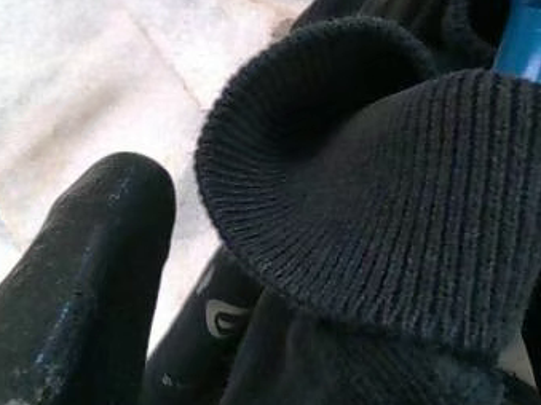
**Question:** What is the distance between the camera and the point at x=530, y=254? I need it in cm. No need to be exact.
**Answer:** 6

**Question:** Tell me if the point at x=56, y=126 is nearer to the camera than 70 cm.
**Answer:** no

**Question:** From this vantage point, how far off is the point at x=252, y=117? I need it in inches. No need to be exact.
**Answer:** 3

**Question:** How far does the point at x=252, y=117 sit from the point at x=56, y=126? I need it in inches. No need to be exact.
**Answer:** 34

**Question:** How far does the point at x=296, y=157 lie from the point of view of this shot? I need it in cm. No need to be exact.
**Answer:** 9

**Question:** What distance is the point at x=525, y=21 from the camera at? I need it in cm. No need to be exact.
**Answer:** 7

